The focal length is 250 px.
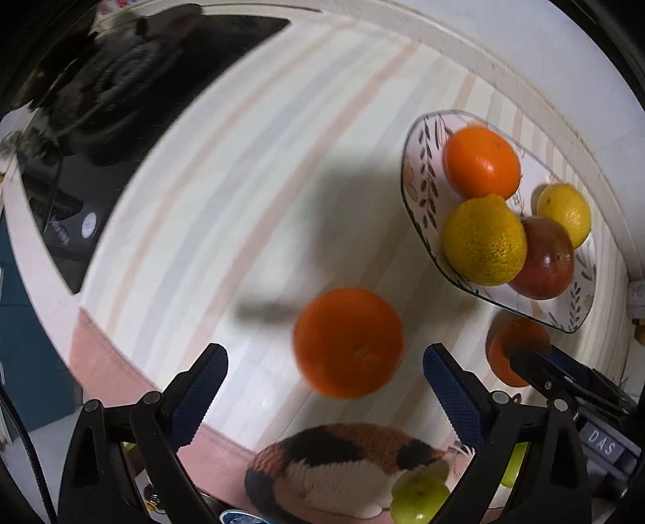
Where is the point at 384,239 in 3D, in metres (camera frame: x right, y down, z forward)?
(0.042, -0.024, 0.169)

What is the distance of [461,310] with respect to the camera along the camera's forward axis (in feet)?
0.551

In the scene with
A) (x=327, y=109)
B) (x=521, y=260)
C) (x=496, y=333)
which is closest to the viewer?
(x=521, y=260)

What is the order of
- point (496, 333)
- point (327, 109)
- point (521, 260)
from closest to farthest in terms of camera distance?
point (521, 260), point (496, 333), point (327, 109)

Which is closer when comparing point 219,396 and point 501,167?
point 501,167

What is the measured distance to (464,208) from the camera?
12.2 cm

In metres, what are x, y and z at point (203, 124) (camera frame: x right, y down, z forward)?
(-0.106, -0.131, 0.169)

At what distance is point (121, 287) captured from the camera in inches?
6.15

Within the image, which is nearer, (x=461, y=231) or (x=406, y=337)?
(x=461, y=231)

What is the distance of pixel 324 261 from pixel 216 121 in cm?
15.5

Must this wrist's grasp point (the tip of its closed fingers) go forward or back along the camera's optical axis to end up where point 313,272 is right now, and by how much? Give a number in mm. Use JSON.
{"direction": "forward", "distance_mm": 35}

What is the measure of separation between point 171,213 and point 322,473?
0.240 meters

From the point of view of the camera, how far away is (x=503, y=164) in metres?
0.122

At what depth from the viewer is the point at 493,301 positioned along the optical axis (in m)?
0.141

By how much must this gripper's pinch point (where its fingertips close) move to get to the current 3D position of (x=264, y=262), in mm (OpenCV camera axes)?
(-40, -43, 34)

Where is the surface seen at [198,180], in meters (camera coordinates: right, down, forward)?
(-0.099, -0.073, 0.166)

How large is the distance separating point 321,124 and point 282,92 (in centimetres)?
5.4

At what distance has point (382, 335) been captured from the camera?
0.384 ft

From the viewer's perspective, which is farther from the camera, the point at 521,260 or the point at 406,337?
the point at 406,337

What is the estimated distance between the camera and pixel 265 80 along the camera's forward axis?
0.577 feet

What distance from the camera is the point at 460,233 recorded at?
122 mm

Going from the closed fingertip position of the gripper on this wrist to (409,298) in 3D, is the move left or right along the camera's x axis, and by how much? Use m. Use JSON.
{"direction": "right", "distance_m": 0.061}

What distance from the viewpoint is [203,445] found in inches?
5.91

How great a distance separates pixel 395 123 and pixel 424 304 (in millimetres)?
151

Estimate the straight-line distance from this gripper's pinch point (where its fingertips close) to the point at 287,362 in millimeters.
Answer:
46

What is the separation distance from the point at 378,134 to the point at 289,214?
100mm

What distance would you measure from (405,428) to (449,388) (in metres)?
0.110
